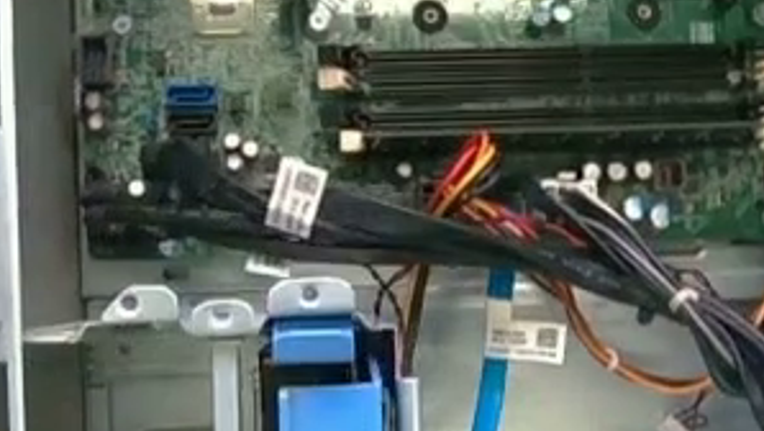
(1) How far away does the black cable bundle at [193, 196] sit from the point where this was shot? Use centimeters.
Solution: Around 29.3 centimetres.
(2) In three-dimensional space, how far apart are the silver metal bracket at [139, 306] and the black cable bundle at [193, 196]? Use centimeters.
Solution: Around 9.5 centimetres.
